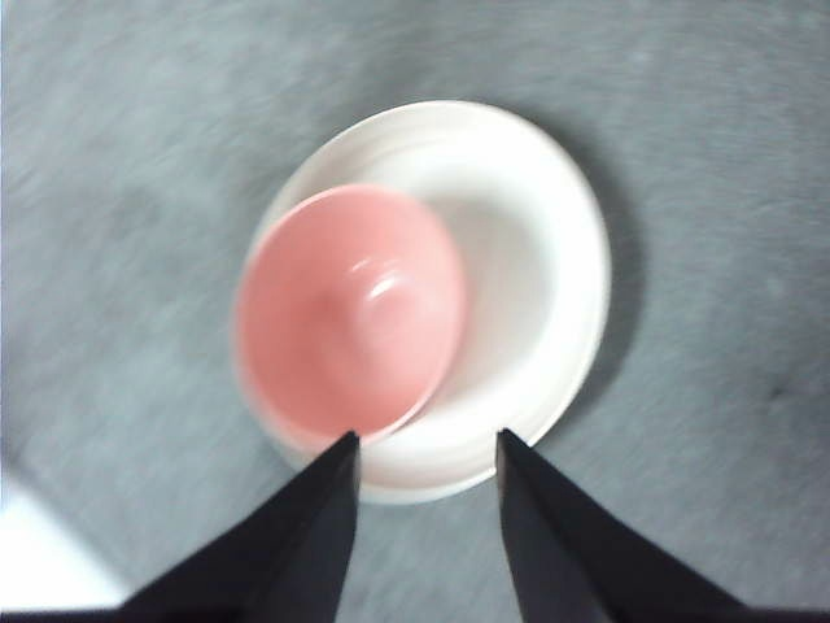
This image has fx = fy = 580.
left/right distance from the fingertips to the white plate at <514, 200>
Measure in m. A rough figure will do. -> right by 0.04
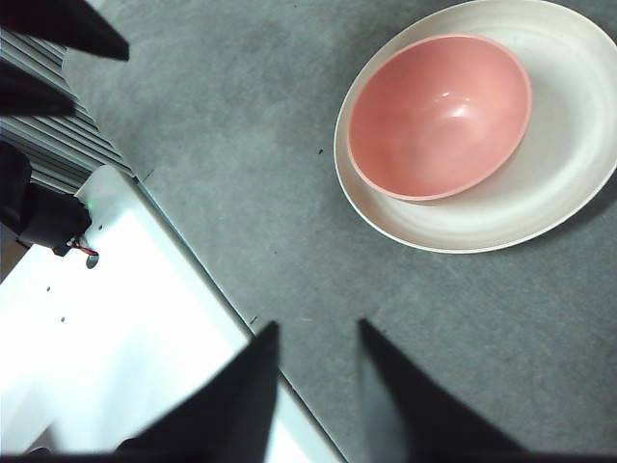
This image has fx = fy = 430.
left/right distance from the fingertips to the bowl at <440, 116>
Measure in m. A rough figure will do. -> right by 0.10
